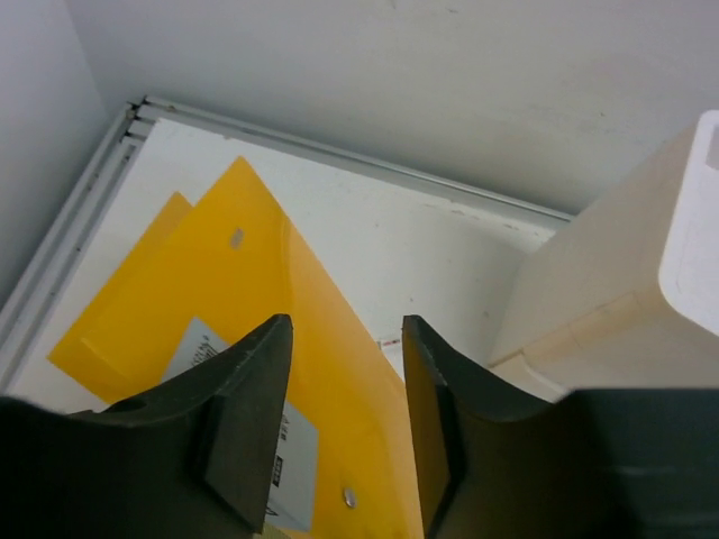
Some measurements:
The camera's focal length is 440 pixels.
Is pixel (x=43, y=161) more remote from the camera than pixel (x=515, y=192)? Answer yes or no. no
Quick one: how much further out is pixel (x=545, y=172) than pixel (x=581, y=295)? 24.7 cm
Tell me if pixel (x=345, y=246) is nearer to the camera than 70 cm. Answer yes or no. yes
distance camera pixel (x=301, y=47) 52.4 cm
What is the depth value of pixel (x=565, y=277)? 43.9 cm
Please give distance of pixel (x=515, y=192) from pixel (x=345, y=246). 30.5 cm
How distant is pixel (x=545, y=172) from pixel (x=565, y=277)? 25.5 cm
